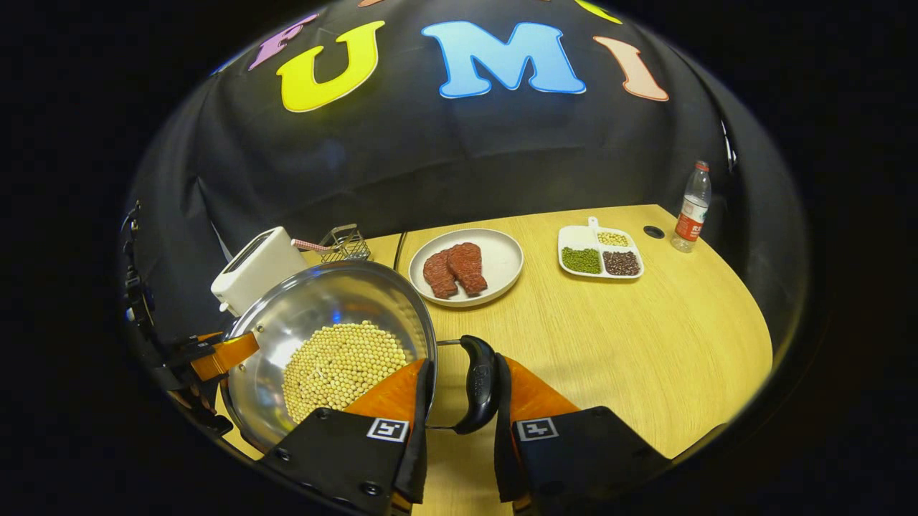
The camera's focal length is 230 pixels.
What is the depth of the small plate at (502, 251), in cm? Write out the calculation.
Real span: about 20.7 cm
Opposite edges: (409, 268), (521, 268)
Apparent span = 521 - 409 = 112 px
Depth = focal length * real span / apparent span = 230 * 20.7 / 112 = 42.5 cm
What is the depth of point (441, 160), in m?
0.504
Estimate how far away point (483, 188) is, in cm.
55.2
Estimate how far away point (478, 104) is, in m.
0.404
